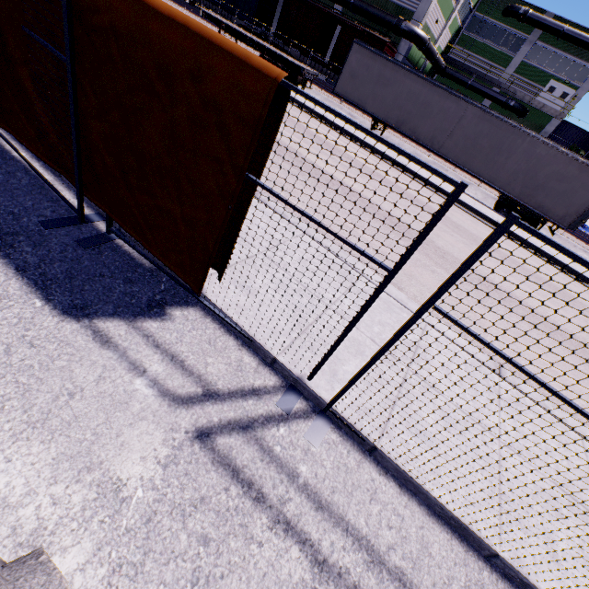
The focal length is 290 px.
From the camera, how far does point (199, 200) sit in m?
2.47

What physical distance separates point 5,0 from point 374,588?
5.71 meters

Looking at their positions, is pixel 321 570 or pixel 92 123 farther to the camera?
pixel 92 123

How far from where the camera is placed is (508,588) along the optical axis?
243cm

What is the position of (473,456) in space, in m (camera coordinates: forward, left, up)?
(3.09, -1.88, -1.70)

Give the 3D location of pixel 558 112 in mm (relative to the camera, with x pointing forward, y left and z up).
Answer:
(33031, -29573, 20386)

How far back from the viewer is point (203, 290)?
10.7 ft

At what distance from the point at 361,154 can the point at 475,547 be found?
46.0 ft

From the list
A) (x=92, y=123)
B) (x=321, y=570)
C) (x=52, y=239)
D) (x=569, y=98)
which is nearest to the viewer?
(x=321, y=570)

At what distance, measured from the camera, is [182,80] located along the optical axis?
6.91 ft

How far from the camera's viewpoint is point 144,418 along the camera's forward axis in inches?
89.5

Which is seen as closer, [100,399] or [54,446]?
[54,446]

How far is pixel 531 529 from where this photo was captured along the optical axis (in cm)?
274

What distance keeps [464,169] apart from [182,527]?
64.2 feet

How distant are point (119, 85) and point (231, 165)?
1.24m

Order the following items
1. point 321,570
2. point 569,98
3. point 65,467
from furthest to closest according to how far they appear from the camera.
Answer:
point 569,98 → point 321,570 → point 65,467

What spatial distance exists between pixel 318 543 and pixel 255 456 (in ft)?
2.43

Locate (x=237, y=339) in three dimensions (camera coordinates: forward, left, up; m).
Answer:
(3.16, 0.61, -0.48)

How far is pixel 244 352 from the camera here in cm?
308

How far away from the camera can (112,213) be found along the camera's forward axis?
3.17 m

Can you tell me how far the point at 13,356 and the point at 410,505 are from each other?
347 centimetres

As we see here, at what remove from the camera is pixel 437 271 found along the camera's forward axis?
23.1 feet

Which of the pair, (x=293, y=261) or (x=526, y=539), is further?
(x=293, y=261)
